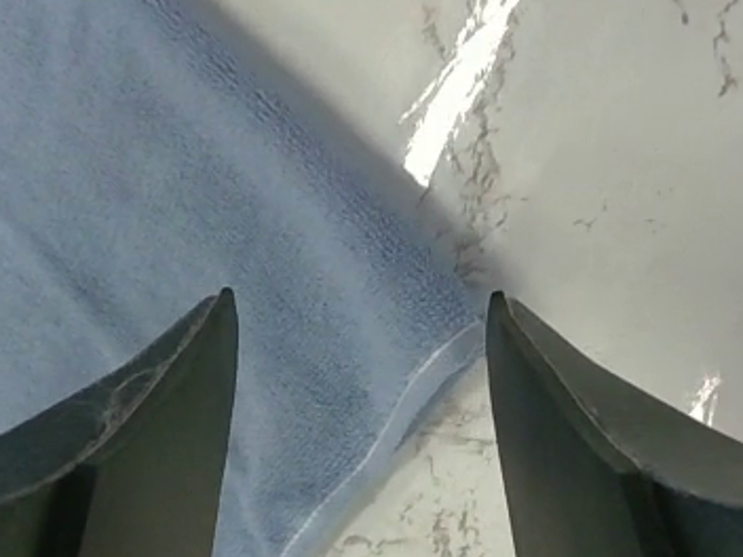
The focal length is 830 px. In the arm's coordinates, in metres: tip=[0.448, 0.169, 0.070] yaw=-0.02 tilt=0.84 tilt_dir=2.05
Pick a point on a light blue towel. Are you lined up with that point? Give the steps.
Light blue towel: pixel (51, 157)
Spot straight below the gripper: (472, 259)
Offset right in the image ≈ -0.144 m
Offset up in the image ≈ 0.019 m
Image right, in the arm's axes = (cos(yaw), sin(yaw)) = (cos(-0.02), sin(-0.02)) = (1.000, -0.020)
Image up, in the arm's axes = (-sin(yaw), cos(yaw)) = (0.020, 1.000)
Move = offset right · image right + offset up · image up = -0.144 · (1.000, -0.020) + 0.019 · (0.020, 1.000) = (-0.144, 0.022) m
Goal = tip + move = (0.448, 0.169) + (-0.144, 0.022) = (0.304, 0.191) m
Distance to move = √((-0.144)² + 0.022²) = 0.146 m
Lined up (within 0.02 m)? 0.146 ≥ 0.02, so no
